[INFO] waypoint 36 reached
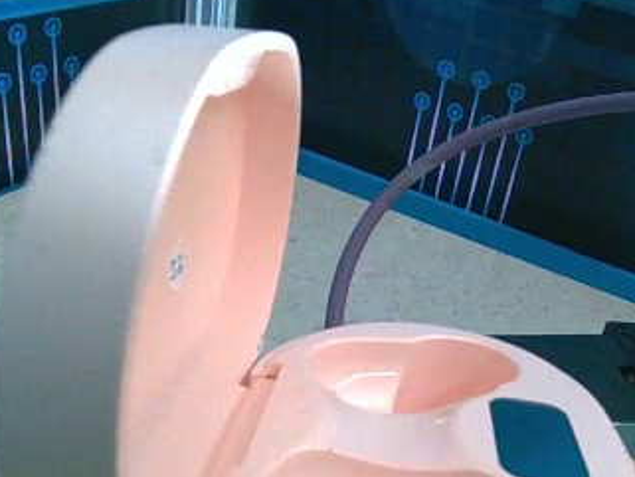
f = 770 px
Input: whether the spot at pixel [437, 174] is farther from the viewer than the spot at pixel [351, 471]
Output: yep
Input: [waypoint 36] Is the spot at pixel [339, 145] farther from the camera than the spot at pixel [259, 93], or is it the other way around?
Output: The spot at pixel [339, 145] lies farther out.
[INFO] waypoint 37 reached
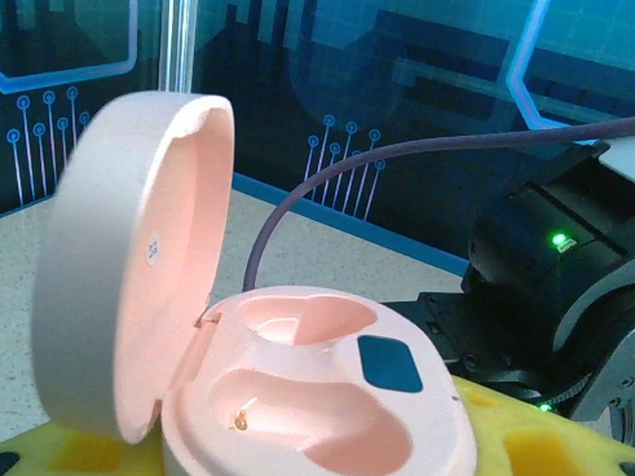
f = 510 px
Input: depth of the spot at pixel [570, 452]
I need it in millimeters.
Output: Depth: 64 mm.
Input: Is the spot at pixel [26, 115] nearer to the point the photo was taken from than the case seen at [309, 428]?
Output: nope
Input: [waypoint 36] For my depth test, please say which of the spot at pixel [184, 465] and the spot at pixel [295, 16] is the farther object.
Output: The spot at pixel [295, 16] is more distant.
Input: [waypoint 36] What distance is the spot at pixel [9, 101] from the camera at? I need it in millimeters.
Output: The spot at pixel [9, 101] sits about 693 mm away.
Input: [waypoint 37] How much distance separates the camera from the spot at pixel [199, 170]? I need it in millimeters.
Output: It's roughly 80 mm from the lens.
